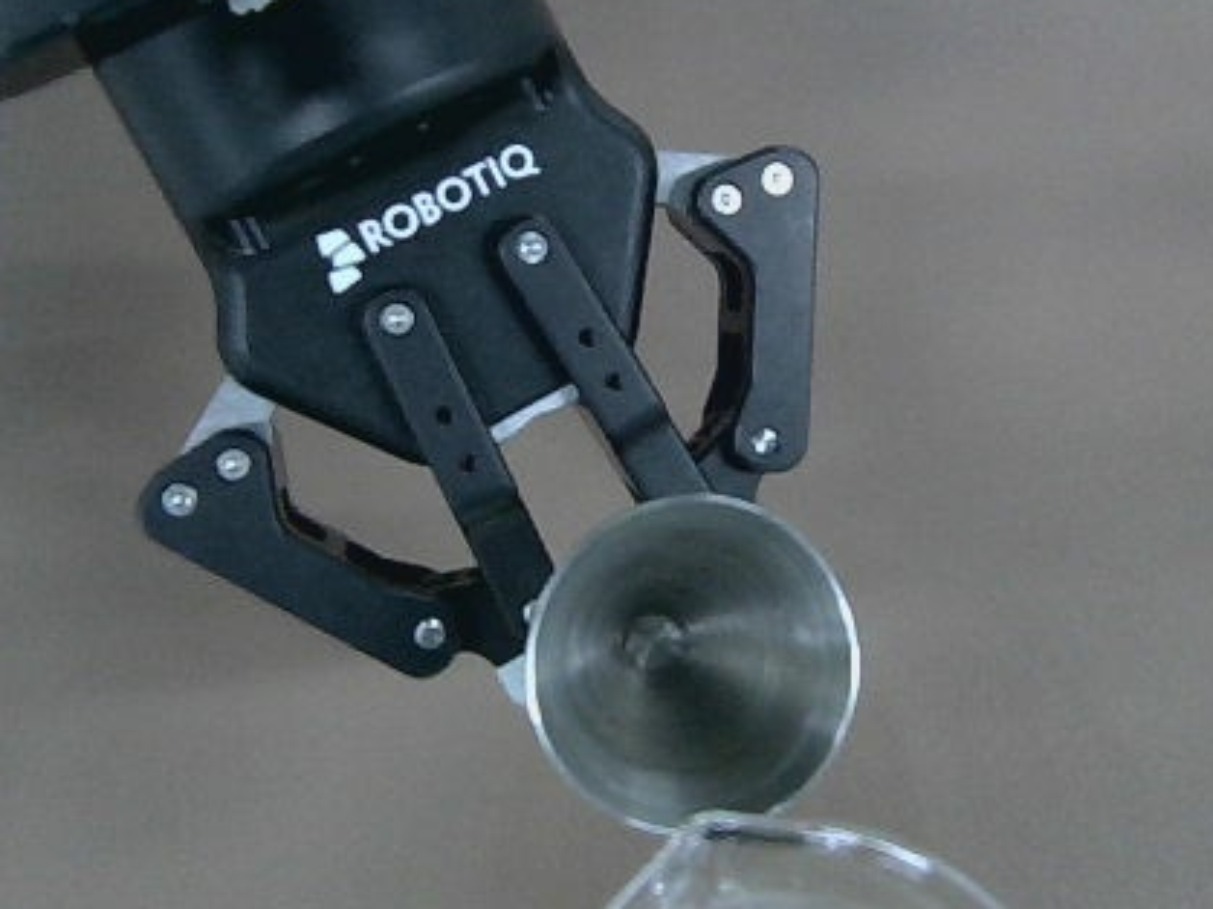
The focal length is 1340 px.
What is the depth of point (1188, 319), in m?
0.450
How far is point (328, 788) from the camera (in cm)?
38.2
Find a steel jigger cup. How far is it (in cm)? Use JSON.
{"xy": [693, 641], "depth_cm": 24.2}
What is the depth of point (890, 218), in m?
0.460
